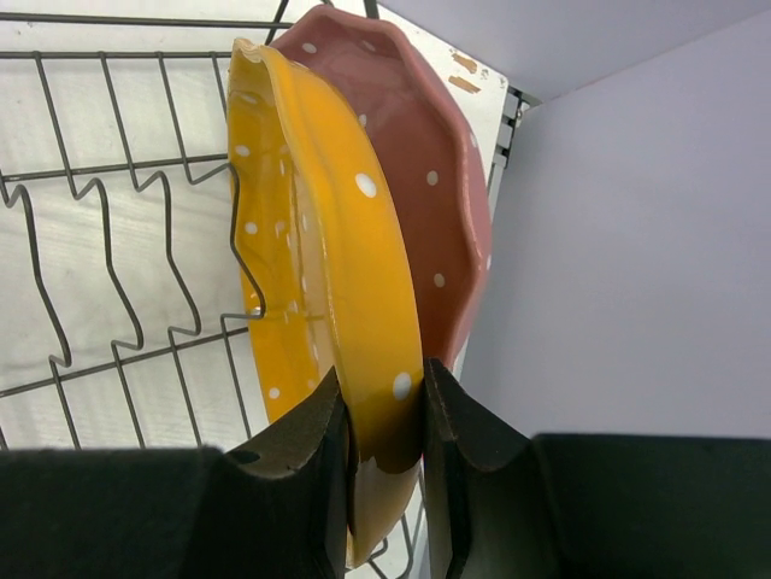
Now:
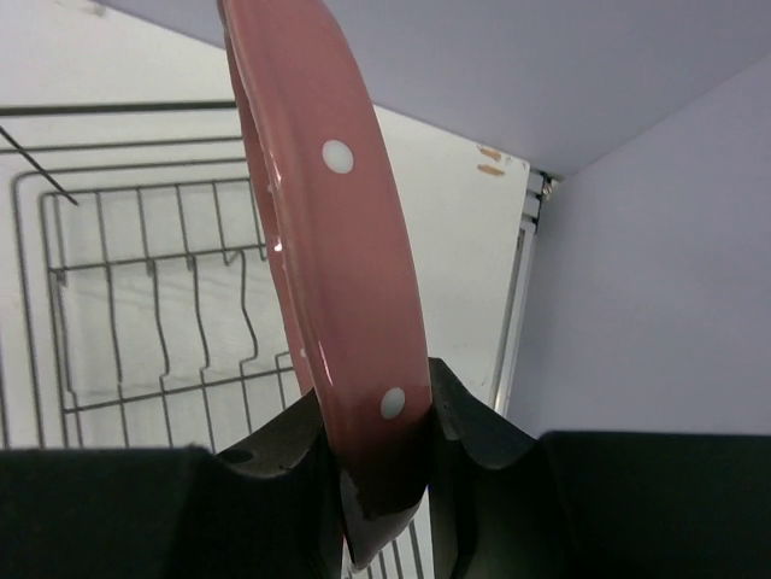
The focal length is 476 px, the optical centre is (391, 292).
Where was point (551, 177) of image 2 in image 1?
[523, 99]
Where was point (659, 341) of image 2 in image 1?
[667, 321]
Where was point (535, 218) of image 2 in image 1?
[506, 150]
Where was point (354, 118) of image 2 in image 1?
moved
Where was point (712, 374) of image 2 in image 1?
[738, 369]
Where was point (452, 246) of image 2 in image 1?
hidden
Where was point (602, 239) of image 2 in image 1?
[593, 186]
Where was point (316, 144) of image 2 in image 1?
moved
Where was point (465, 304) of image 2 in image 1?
hidden
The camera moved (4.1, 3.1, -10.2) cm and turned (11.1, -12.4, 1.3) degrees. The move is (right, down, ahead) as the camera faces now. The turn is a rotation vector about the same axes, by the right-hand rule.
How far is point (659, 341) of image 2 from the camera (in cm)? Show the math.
Same point in image 1: (667, 321)
Lens distortion: small
With the camera's turn undone = (667, 321) rotated by (-11.1, 12.4, -1.3) degrees = (843, 421)
Parallax in x = 843 - 659 = 184 px
Pixels from centre = 843 - 391 = 452 px
Depth = (focal length * move right - pixels from centre * move ahead) / parallax = (476 * 4.1 - 452 * (-10.2)) / 184 = (1951.6 - (-4610.4)) / 184 = 6562 / 184 = 35.7 cm
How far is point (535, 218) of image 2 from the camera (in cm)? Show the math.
Same point in image 1: (506, 150)
Lens distortion: small
With the camera's turn undone = (506, 150) rotated by (-11.1, 12.4, -1.3) degrees = (614, 235)
Parallax in x = 614 - 535 = 79 px
Pixels from centre = 614 - 391 = 223 px
Depth = (focal length * move right - pixels from centre * move ahead) / parallax = (476 * 4.1 - 223 * (-10.2)) / 79 = (1951.6 - (-2274.6)) / 79 = 4226.2 / 79 = 53.5 cm
